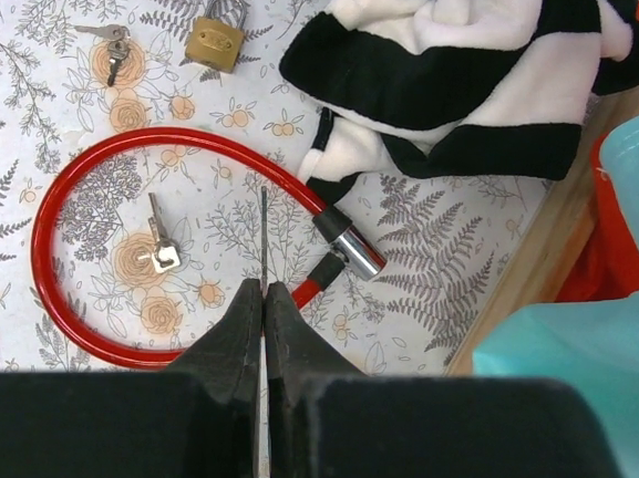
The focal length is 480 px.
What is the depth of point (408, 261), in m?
0.37
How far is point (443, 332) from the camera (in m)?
0.37
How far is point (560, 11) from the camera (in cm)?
29.7
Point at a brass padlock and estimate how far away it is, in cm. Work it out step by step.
Position in the image: (213, 49)
Edge pixels: (194, 21), (243, 38)
Size in pixels = √((243 - 194)² + (38 - 21)²) = 52 px
Real size ≈ 3.8 cm
Depth = focal length × real size / size in pixels = 480 × 3.8 / 52 = 35.1 cm
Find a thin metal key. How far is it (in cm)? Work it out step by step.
Position in the image: (167, 260)
Edge pixels: (149, 193), (168, 270)
Size in pixels = √((168 - 149)² + (270 - 193)²) = 79 px
Real size ≈ 5.8 cm
Depth = focal length × real size / size in pixels = 480 × 5.8 / 79 = 35.2 cm
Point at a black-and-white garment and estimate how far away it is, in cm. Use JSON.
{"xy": [454, 58], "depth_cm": 28.8}
